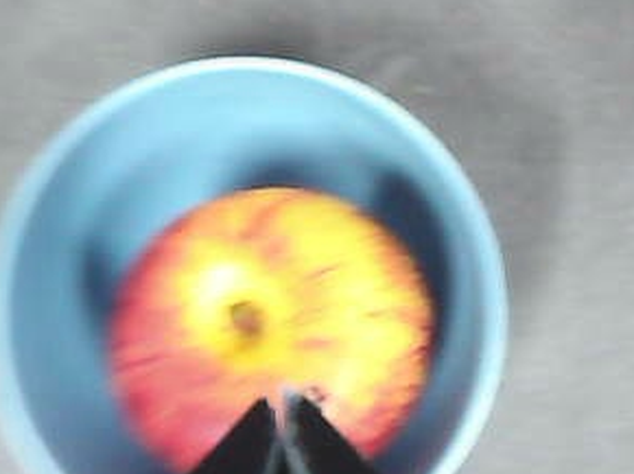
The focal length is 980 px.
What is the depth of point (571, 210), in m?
0.28
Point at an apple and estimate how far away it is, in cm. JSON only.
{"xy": [272, 291], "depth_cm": 22.1}
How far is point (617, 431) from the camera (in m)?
0.28
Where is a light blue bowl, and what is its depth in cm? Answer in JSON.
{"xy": [193, 132], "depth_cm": 26.8}
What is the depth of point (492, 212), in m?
0.28
